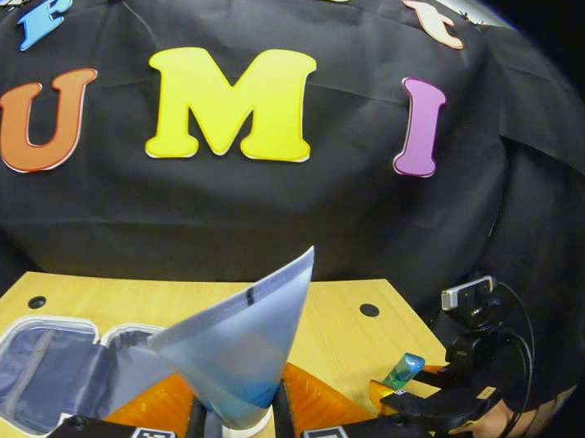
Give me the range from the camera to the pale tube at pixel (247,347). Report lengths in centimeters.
Approx. 7.1 cm.
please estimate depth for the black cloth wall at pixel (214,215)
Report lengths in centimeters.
Approx. 52.6 cm.
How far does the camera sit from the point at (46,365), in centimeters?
Approx. 19.6 cm.
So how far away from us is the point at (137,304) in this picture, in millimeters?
Approx. 453 mm.
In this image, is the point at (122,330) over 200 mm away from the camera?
Yes.
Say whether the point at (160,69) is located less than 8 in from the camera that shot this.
No.
